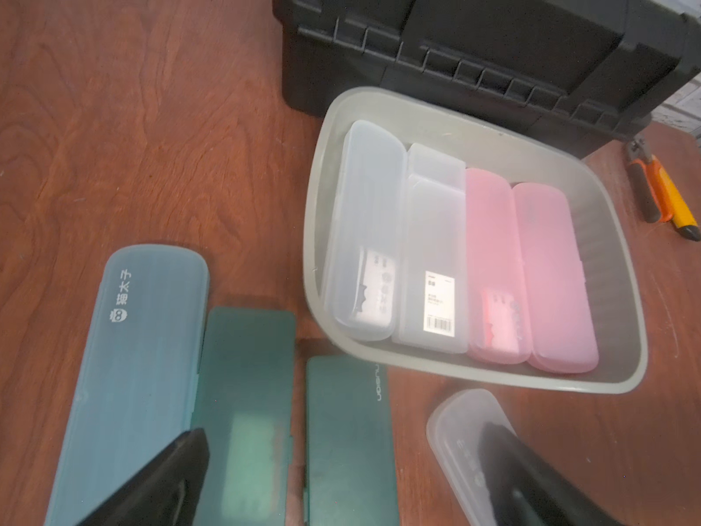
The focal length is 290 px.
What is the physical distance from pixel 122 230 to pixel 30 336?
96 mm

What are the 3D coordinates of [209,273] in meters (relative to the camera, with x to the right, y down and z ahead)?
(-0.125, 0.009, 0.260)

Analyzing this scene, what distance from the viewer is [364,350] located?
0.213 meters

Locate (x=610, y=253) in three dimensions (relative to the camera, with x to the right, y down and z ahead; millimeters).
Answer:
(303, -10, 347)

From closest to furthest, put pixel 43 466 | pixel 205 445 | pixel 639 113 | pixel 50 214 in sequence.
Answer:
pixel 205 445 < pixel 43 466 < pixel 50 214 < pixel 639 113

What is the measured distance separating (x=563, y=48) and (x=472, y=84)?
78mm

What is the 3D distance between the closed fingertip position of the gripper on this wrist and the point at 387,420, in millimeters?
160

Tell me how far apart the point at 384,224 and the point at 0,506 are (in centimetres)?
33.7

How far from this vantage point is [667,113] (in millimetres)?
600

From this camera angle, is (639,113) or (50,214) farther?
(639,113)

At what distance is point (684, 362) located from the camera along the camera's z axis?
38.7 cm

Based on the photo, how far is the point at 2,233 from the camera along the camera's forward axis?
0.755 feet

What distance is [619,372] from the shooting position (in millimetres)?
284

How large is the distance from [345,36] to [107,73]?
0.813 feet

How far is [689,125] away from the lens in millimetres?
621

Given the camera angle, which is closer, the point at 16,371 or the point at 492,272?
the point at 16,371

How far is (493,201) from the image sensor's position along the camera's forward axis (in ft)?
1.173

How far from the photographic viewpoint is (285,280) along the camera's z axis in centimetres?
27.9

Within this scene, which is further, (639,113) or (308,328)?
(639,113)

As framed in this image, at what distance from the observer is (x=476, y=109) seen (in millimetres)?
324

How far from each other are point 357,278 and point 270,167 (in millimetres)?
149

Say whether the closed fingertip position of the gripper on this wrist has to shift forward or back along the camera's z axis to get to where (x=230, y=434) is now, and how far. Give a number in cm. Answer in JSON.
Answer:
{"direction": "forward", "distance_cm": 11.2}

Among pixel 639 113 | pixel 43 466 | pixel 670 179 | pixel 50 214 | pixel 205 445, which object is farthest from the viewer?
pixel 670 179

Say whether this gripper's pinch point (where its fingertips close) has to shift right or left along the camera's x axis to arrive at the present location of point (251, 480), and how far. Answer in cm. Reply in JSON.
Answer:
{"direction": "left", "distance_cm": 6.8}

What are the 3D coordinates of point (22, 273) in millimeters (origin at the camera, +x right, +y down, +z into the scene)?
(-256, 7, 225)

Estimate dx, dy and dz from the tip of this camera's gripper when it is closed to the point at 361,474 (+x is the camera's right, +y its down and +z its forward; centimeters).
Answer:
(0.9, 9.6, 12.4)

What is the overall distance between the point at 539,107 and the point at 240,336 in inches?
13.98
